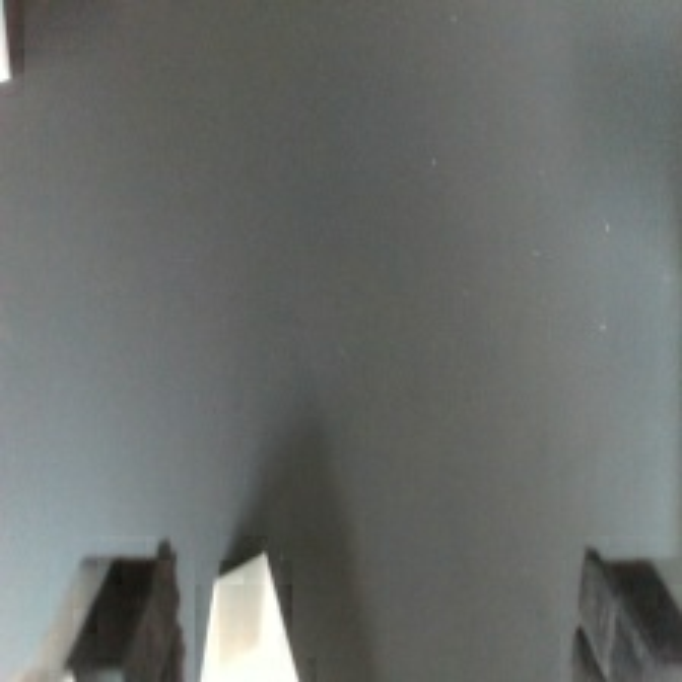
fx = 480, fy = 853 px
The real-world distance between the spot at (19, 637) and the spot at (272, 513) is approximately 101mm.
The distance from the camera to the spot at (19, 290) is 157mm.
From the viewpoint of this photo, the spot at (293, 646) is 194mm away.
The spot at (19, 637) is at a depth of 184mm.
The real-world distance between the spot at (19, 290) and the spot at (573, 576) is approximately 213mm.
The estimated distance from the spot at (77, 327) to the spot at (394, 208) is 108mm.
